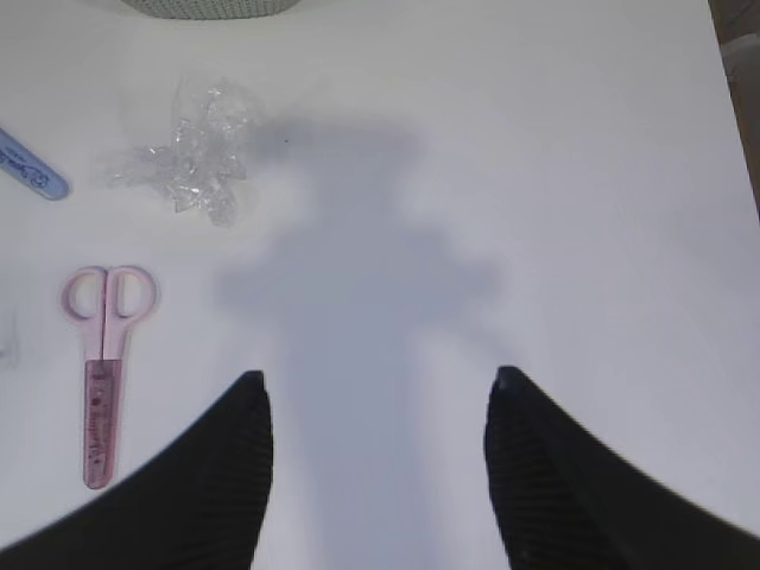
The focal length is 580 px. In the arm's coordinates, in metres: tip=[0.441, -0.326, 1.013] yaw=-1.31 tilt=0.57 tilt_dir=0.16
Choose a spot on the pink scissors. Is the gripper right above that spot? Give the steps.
Pink scissors: at (105, 358)
Going straight down, the gripper lands at: (344, 358)
Offset right in the image: about -0.136 m
Offset up in the image: about 0.002 m
Image right, in the arm's axes = (cos(yaw), sin(yaw)) = (cos(-1.31), sin(-1.31)) = (0.258, -0.966)
Image up, in the arm's axes = (-sin(yaw), cos(yaw)) = (0.966, 0.258)
Move = offset right * image right + offset up * image up = -0.136 * (0.258, -0.966) + 0.002 * (0.966, 0.258) = (-0.033, 0.132) m
Goal = tip + move = (0.441, -0.326) + (-0.033, 0.132) = (0.408, -0.194) m
Length of the move = sqrt((-0.033)^2 + 0.132^2) = 0.136 m
Lined up (within 0.02 m)? 0.136 >= 0.02, so no
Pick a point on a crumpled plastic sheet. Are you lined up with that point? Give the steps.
Crumpled plastic sheet: at (191, 156)
Going straight down, the gripper lands at: (344, 358)
Offset right in the image: about -0.096 m
Offset up in the image: about 0.127 m
Image right, in the arm's axes = (cos(yaw), sin(yaw)) = (cos(-1.31), sin(-1.31)) = (0.258, -0.966)
Image up, in the arm's axes = (-sin(yaw), cos(yaw)) = (0.966, 0.258)
Move = offset right * image right + offset up * image up = -0.096 * (0.258, -0.966) + 0.127 * (0.966, 0.258) = (0.098, 0.126) m
Goal = tip + move = (0.441, -0.326) + (0.098, 0.126) = (0.539, -0.200) m
Length of the move = sqrt(0.098^2 + 0.126^2) = 0.160 m
Lined up (within 0.02 m)? 0.160 >= 0.02, so no
